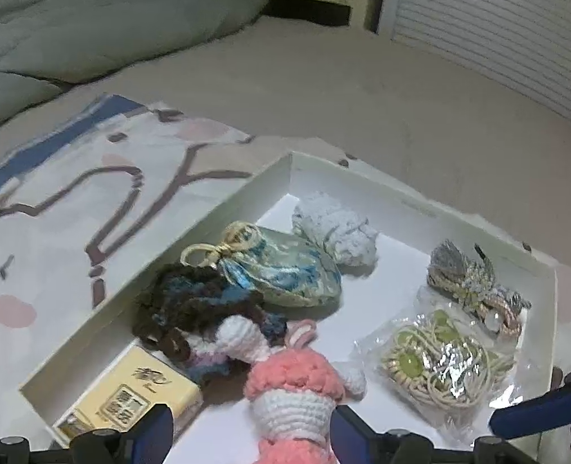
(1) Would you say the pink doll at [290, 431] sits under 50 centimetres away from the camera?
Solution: Yes.
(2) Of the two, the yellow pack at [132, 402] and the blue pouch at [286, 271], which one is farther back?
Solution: The blue pouch.
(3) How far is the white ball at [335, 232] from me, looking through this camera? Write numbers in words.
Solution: Thirty-three centimetres.
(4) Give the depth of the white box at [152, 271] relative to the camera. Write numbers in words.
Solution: Twenty-seven centimetres.
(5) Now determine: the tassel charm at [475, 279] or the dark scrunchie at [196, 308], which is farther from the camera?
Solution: The tassel charm.
